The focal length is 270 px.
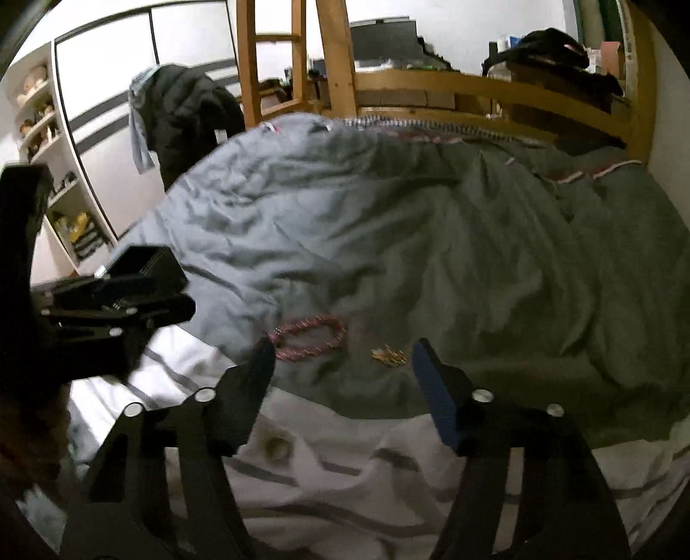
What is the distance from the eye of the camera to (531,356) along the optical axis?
0.588 feet

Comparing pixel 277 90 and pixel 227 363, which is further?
pixel 277 90

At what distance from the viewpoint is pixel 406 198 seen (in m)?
0.36

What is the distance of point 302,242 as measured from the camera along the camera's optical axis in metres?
0.33

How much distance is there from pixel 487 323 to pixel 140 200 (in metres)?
2.32

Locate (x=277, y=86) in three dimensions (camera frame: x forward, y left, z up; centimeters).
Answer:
(152.9, 49.4, 139.9)

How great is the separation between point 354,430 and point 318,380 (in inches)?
2.18

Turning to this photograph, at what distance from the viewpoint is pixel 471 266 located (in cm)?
25.7

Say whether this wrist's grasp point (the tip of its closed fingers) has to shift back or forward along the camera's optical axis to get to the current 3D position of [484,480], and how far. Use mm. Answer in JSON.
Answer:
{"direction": "back", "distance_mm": 90}

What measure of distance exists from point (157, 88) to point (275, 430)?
1596 millimetres

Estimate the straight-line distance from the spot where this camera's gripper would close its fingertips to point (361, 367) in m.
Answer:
0.09

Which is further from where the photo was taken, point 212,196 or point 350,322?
point 212,196

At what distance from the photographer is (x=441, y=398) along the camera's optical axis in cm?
7.6

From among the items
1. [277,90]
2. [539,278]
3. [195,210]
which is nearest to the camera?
[539,278]

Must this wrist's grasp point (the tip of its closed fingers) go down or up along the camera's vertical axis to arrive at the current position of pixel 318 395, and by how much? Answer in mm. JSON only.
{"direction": "down", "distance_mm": 59}

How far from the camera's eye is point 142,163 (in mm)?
1081

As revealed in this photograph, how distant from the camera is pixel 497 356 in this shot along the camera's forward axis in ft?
0.63

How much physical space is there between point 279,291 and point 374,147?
11.45 inches

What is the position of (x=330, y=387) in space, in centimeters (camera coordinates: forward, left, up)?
(20.6, 1.2, -8.9)

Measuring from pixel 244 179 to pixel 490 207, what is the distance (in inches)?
16.62

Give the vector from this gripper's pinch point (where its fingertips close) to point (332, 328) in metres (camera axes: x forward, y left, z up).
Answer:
(0.117, 0.013, -0.011)

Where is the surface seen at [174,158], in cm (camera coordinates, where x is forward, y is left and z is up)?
(109.4, 90.0, 63.2)

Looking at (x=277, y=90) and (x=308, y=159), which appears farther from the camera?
(x=277, y=90)

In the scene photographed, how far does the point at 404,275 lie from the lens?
0.901 feet

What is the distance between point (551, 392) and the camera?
0.493 ft

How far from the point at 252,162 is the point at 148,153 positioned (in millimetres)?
1239

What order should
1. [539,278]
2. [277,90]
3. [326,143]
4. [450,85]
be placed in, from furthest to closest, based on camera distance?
[277,90] → [450,85] → [326,143] → [539,278]
